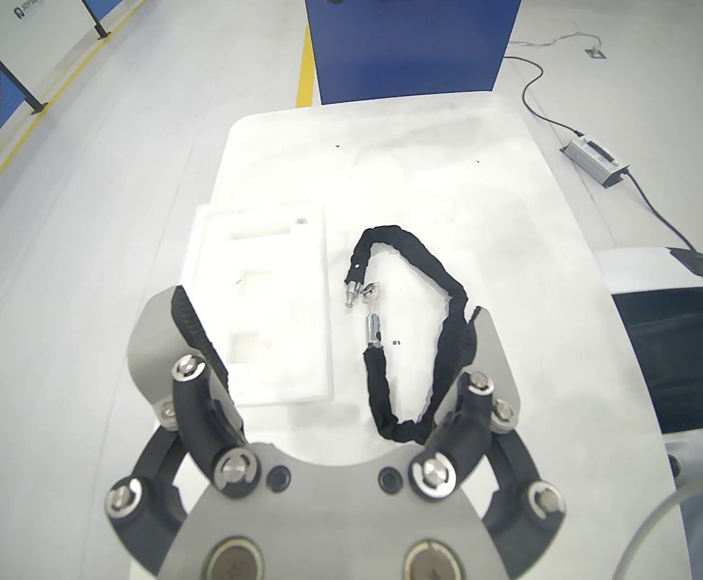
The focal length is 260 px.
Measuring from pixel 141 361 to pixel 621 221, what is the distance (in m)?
1.654

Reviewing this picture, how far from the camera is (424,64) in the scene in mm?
536

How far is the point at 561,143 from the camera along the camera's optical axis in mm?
1273

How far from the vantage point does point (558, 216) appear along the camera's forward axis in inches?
15.13

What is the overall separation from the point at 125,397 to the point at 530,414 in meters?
1.247

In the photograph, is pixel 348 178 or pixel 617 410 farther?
pixel 348 178

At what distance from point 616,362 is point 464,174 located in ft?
1.118

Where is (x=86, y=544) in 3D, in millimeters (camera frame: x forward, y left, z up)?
(755, 840, -839)

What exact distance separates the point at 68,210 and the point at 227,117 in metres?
1.107

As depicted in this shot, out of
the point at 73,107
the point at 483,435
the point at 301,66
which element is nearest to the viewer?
the point at 483,435

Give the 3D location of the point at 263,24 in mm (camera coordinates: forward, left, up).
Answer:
(2159, 643, 2380)

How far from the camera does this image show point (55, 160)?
1.699 m

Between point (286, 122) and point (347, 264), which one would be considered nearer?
point (347, 264)

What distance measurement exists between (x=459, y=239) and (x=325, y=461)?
1.126ft

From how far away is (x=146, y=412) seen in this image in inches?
36.37

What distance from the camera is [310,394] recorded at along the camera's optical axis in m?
0.275

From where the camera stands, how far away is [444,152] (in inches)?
18.32

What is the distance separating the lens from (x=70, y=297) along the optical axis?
3.882 feet

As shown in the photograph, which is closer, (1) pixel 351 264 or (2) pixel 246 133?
(1) pixel 351 264

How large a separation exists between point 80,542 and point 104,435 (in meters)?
0.356

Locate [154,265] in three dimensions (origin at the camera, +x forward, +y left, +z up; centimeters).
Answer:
(120.0, 84.7, 14.0)

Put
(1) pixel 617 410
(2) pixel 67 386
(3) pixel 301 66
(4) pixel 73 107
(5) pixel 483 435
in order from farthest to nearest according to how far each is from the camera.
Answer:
(4) pixel 73 107 > (3) pixel 301 66 > (2) pixel 67 386 > (1) pixel 617 410 > (5) pixel 483 435

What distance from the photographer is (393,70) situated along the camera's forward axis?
55.0 centimetres
